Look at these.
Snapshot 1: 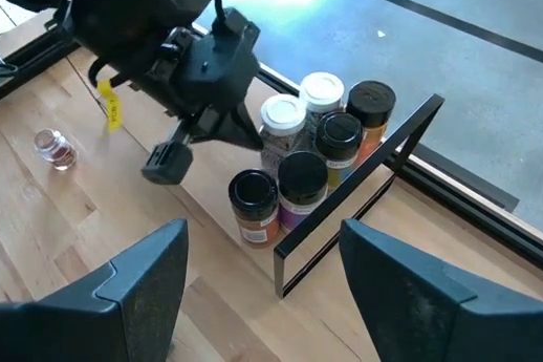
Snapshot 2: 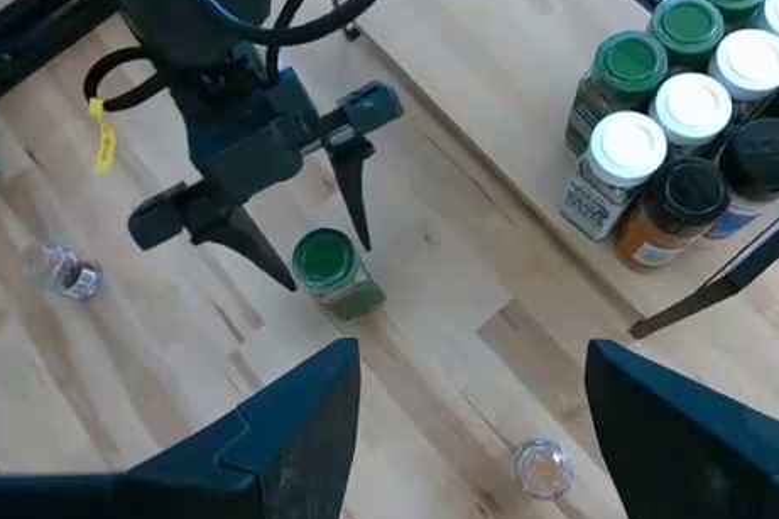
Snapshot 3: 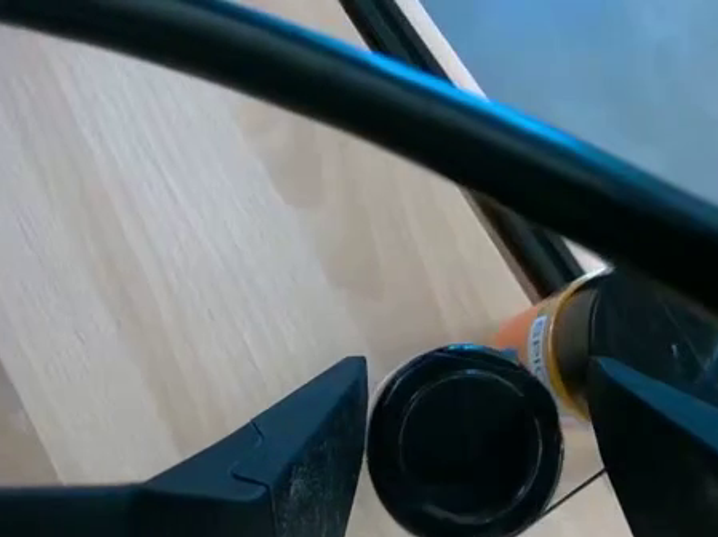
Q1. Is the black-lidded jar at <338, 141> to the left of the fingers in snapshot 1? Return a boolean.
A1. False

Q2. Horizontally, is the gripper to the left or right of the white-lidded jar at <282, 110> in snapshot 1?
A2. Left.

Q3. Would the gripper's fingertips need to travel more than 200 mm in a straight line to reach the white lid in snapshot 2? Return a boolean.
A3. True

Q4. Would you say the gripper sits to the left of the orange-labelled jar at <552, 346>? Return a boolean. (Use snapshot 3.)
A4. True

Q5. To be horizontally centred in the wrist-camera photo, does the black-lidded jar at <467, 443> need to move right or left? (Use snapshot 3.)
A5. Left.

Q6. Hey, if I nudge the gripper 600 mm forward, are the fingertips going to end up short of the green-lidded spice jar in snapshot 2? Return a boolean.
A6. False

